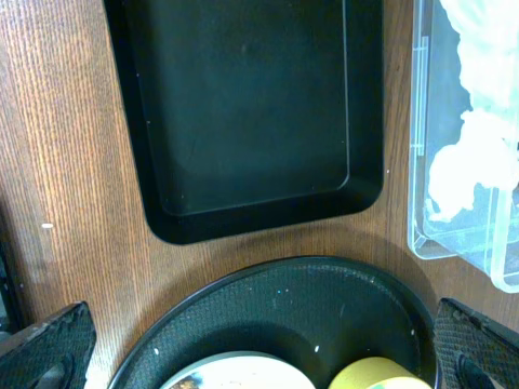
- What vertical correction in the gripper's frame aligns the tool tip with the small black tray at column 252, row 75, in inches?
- 1.4 inches up
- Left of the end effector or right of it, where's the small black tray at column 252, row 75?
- Left
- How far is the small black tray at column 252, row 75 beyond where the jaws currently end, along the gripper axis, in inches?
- 8.8 inches
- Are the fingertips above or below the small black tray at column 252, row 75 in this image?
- Below
